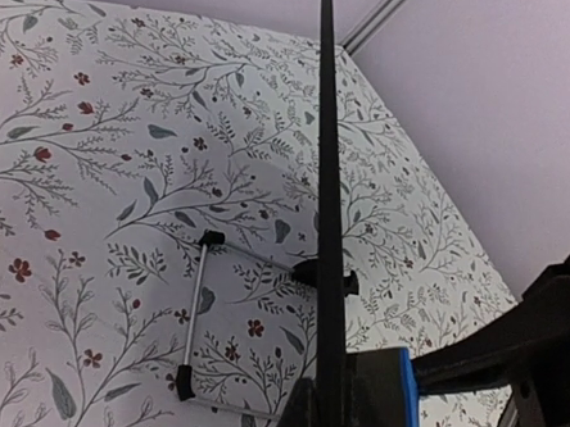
Does the point at (x=225, y=200) lie beyond 73 centimeters of the camera?
A. No
B. Yes
A
the eraser seen at (x=405, y=414) or the point at (x=488, y=367) nearer to camera
A. the point at (x=488, y=367)
B. the eraser seen at (x=405, y=414)
B
camera to the point at (x=438, y=323) distance pls
A. 29.5 centimeters
B. 53.4 centimeters
B
